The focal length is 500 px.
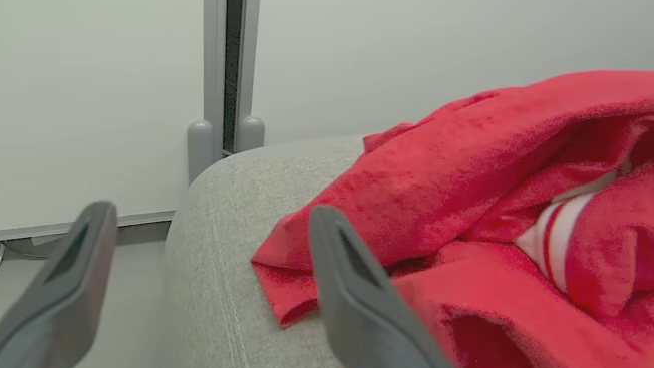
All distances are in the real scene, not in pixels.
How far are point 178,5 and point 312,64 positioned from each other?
0.722 feet

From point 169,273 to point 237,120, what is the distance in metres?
0.392

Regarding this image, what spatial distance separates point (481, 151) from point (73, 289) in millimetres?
202

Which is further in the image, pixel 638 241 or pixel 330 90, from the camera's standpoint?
pixel 330 90

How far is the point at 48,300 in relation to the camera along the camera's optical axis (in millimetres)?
73

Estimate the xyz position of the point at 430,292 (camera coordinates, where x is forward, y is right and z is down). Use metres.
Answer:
(0.208, 0.040, 0.043)

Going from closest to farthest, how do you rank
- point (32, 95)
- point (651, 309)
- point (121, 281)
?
point (651, 309) → point (32, 95) → point (121, 281)

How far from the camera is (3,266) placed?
0.733 metres

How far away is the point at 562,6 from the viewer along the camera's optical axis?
33.42 inches

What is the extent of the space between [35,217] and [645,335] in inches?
30.02

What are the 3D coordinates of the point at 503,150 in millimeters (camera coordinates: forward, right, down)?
(240, 76, -15)

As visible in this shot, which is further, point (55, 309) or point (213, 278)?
point (213, 278)

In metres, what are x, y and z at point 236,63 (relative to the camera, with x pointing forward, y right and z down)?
(0.716, -0.133, -0.178)

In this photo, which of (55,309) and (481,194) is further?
(481,194)

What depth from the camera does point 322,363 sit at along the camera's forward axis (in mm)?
268

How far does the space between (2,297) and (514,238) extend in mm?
744

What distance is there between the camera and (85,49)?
60.2 centimetres

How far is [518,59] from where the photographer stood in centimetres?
87.9

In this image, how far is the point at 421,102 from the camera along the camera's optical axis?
2.829ft

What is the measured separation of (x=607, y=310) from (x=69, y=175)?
27.17 inches

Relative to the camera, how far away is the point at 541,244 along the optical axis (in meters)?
0.246

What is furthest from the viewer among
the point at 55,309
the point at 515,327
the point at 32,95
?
the point at 32,95

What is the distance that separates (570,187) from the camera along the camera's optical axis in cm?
24.5
